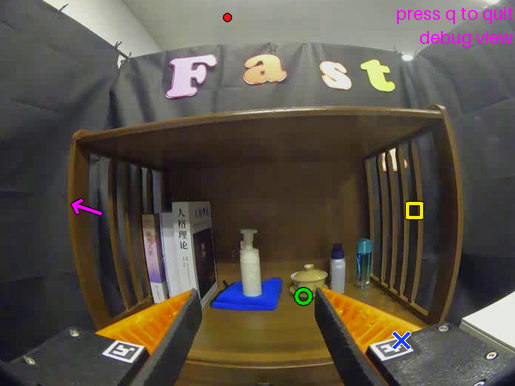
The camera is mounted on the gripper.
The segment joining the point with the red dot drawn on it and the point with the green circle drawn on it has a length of 2093 millimetres.
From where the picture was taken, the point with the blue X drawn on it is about 65 millimetres away.
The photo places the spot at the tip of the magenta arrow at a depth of 277 millimetres.
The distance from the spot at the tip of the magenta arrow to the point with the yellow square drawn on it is 567 millimetres.
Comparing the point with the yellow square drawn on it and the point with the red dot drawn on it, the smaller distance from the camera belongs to the point with the yellow square drawn on it.
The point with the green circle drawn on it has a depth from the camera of 495 millimetres.
